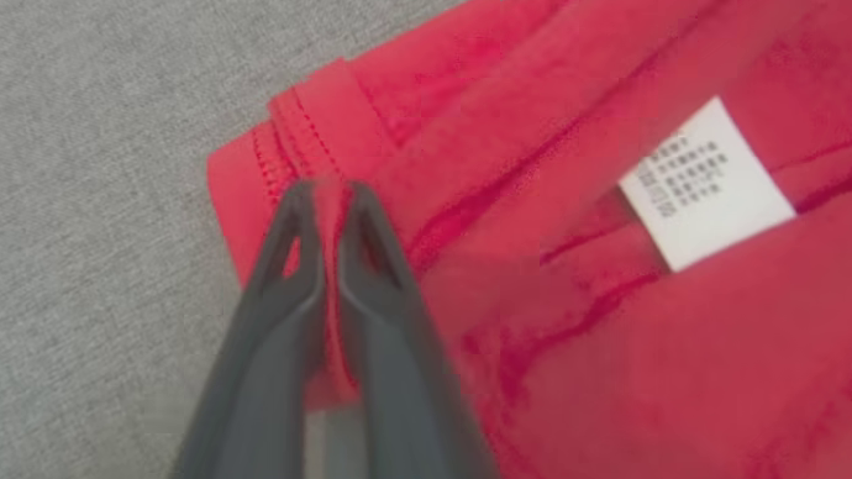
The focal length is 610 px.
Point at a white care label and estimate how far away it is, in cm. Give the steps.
Position in the image: (708, 184)
Opposite edges: (646, 228), (756, 155)
Size in the image = sqrt((756 - 646)^2 + (228 - 155)^2) = 132 px
True size: about 2.7 cm
Depth = focal length * true size / size in the image = 610 * 2.7 / 132 = 12.5 cm
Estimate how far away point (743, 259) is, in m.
0.113
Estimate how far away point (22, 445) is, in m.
0.130
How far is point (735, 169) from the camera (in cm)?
11.8
